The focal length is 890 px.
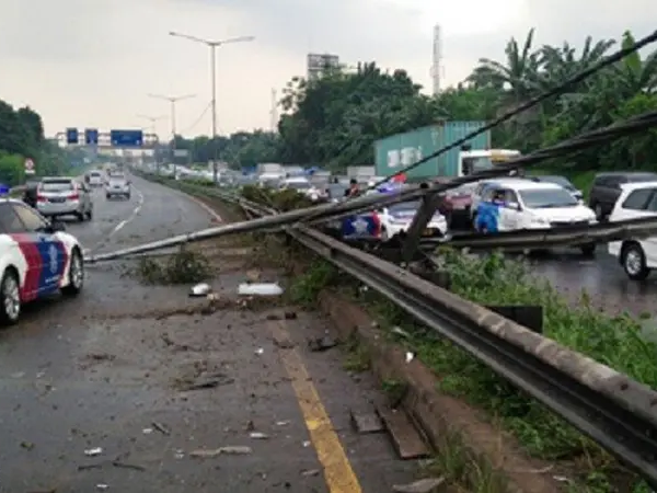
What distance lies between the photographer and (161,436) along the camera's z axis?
18.3 feet

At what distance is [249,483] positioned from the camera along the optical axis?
4.68 meters

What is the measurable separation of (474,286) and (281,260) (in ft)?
23.0

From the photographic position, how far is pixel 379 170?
2288 inches

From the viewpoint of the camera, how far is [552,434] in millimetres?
4393

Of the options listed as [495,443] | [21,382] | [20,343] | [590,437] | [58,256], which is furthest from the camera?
[58,256]

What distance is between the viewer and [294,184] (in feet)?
149

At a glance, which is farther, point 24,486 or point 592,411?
point 24,486

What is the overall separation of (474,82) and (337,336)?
7287 centimetres

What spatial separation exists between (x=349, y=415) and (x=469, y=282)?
2.85m

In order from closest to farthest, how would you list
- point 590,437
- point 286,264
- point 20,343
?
point 590,437 → point 20,343 → point 286,264

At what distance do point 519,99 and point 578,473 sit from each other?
52.0 meters

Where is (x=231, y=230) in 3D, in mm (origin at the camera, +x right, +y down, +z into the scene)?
(-1299, -213, 11968)

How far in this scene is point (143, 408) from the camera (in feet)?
20.7

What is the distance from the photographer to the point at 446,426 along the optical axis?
4.89m

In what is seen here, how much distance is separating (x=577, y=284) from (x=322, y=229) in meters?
4.94

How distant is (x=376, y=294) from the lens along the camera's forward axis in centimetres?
922

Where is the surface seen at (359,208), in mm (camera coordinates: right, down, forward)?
(305, -368, 8659)

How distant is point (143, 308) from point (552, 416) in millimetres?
7497

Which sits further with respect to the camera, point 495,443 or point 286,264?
point 286,264

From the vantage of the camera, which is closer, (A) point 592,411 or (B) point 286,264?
(A) point 592,411

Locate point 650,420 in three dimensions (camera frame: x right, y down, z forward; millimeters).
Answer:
(1135, 611, 3095)

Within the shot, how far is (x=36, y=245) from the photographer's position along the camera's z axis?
37.2ft
